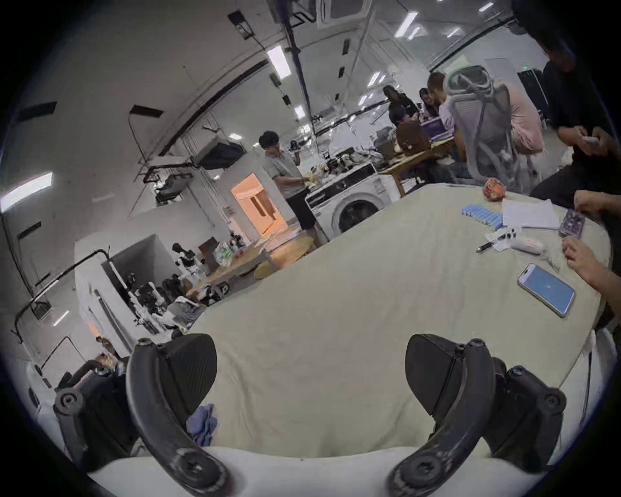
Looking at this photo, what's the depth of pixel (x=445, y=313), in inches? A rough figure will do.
12 inches

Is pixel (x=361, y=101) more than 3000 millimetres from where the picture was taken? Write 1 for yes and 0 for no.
1

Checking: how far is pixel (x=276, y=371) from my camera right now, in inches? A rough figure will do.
17 inches

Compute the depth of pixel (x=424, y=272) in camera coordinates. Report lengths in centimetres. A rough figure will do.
44 centimetres

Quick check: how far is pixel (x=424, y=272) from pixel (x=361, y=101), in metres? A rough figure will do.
8.84 metres

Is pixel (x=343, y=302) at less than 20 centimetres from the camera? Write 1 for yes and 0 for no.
0

